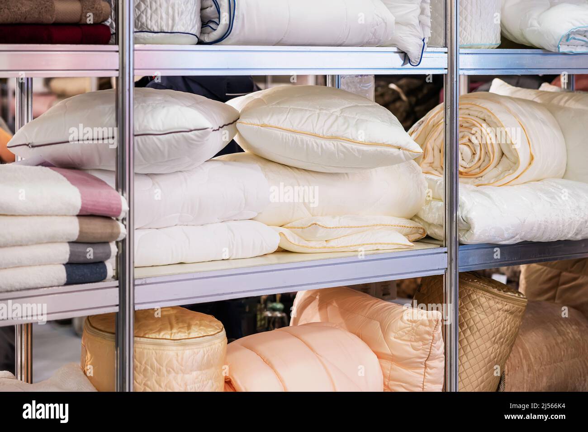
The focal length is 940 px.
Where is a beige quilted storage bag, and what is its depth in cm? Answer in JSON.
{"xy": [160, 351], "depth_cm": 262.5}
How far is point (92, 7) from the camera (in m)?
2.476
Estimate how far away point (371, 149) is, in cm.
284.0
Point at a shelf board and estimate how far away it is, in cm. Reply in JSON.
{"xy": [282, 61], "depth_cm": 271.7}
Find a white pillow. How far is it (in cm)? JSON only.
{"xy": [154, 130], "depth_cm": 255.2}
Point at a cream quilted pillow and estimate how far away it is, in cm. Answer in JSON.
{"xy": [321, 130], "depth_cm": 281.2}
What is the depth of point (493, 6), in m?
3.141
